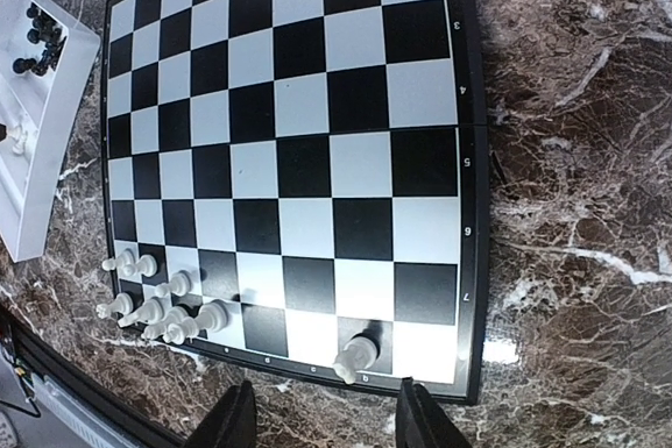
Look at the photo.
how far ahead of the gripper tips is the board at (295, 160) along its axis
That'd be 136 mm.
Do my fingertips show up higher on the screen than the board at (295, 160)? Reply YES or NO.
NO.
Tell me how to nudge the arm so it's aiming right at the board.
The move is 16 mm left and 16 mm up.
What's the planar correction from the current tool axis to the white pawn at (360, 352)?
The in-plane displacement from the gripper axis to the white pawn at (360, 352) amounts to 17 mm right and 64 mm down.
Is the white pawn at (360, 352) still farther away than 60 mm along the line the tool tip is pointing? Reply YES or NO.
YES
